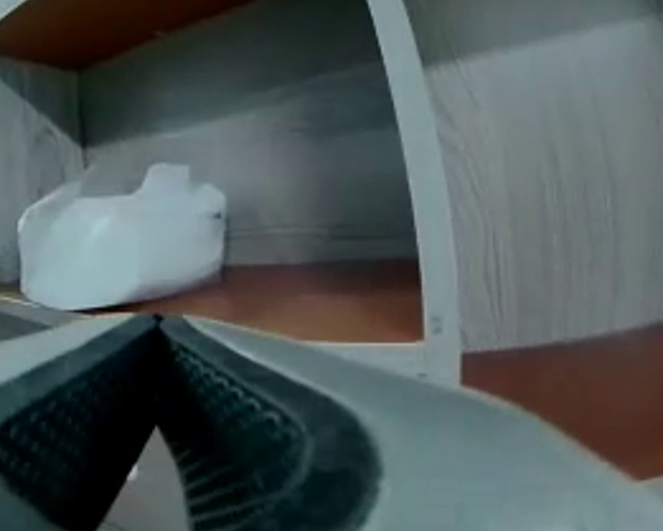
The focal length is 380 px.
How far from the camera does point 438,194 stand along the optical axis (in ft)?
0.43

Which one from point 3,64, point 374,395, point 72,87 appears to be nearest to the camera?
point 374,395

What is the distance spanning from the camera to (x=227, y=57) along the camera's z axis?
0.26 metres

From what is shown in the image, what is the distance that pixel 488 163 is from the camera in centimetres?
24.1

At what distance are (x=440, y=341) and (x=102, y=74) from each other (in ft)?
1.14

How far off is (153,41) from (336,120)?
0.18m

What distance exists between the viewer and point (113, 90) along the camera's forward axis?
286mm

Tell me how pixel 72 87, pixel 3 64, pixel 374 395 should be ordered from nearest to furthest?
pixel 374 395 → pixel 3 64 → pixel 72 87

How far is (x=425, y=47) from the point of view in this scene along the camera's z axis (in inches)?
9.04

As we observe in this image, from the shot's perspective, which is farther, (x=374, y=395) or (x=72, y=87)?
(x=72, y=87)

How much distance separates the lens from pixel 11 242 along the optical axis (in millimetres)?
241

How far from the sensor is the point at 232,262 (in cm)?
29.7

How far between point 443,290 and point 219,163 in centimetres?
20.5

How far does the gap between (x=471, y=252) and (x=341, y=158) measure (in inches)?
3.97

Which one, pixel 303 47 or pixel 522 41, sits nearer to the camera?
pixel 522 41

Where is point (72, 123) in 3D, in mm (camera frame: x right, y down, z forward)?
(-242, -127, 291)

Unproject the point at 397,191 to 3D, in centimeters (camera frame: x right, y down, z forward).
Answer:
(4.4, -4.6, 25.9)

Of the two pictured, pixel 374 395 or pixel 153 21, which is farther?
pixel 153 21

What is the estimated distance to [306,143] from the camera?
0.26 meters

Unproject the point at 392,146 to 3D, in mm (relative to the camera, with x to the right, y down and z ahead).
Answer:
(42, -74, 253)

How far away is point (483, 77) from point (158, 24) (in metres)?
0.24

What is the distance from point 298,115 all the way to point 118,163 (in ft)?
0.58

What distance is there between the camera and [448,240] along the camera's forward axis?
0.13 m
